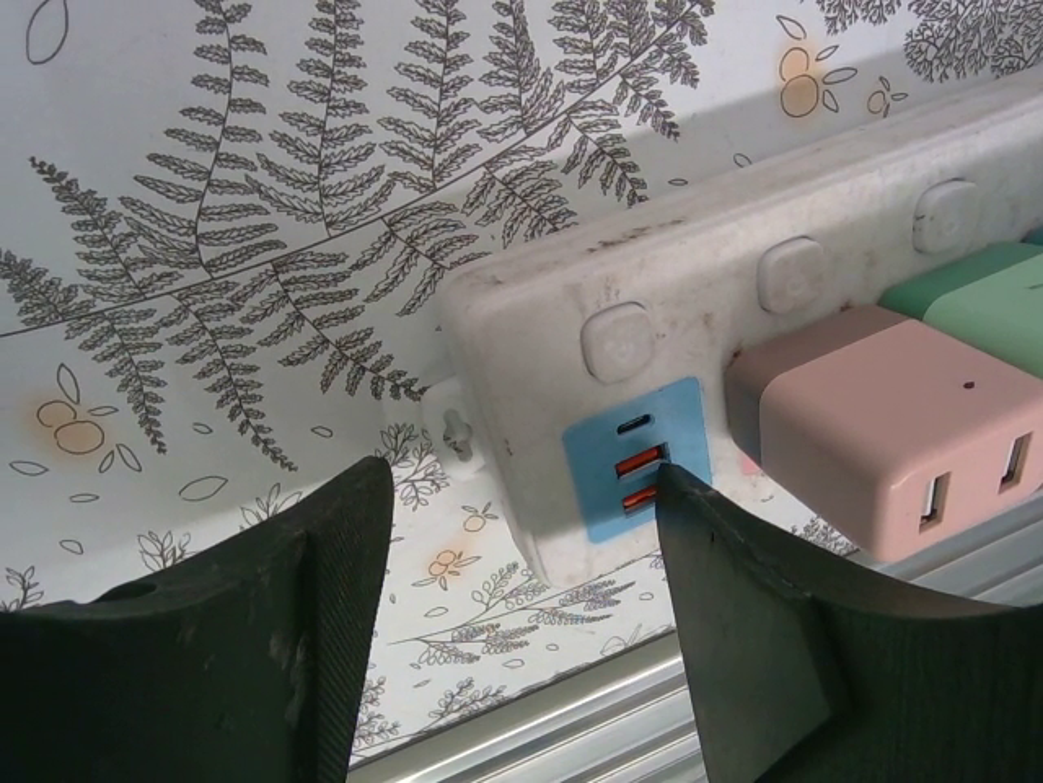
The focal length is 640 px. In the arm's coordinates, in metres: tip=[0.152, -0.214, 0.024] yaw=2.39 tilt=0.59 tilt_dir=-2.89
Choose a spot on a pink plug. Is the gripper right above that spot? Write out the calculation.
Pink plug: at (888, 431)
Where the gripper would land: (520, 473)
Error right in the picture ≈ 0.049 m
Error up in the picture ≈ 0.025 m
Picture right, in the arm's axes = (cos(yaw), sin(yaw)) = (cos(2.39), sin(2.39)) = (-0.731, 0.683)
Picture up, in the arm's axes = (-sin(yaw), cos(yaw)) = (-0.683, -0.731)
Move = error right × picture right + error up × picture up = 0.049 × (-0.731, 0.683) + 0.025 × (-0.683, -0.731) = (-0.053, 0.015) m
New position = tip + move = (0.152, -0.214) + (-0.053, 0.015) = (0.099, -0.199) m
Distance to move = √((-0.053)² + 0.015²) = 0.055 m
Lined up (within 0.02 m)? 0.055 ≥ 0.02, so no
